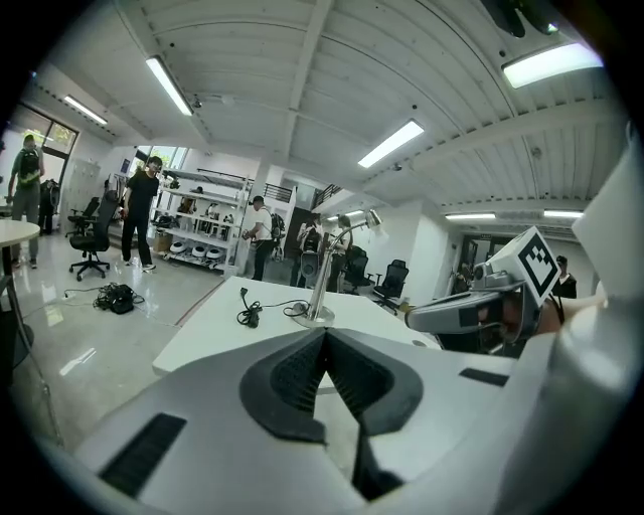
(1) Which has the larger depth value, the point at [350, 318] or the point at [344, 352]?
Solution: The point at [350, 318]
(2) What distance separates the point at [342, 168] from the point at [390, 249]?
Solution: 2.34 meters
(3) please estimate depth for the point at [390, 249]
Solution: 3.79 meters
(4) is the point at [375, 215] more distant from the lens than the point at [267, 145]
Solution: No
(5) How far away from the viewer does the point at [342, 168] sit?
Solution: 3.07 meters
